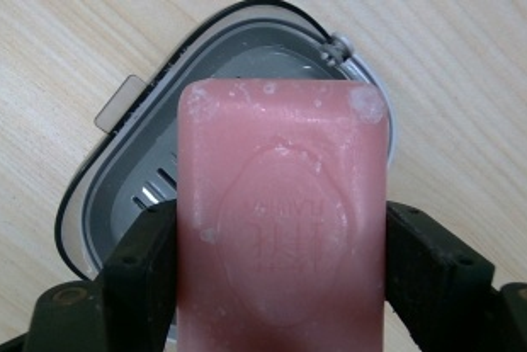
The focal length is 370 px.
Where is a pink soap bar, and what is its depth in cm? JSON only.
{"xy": [283, 193], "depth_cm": 8.4}
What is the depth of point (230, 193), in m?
0.085
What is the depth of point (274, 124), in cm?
8.4
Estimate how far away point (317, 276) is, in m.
0.086
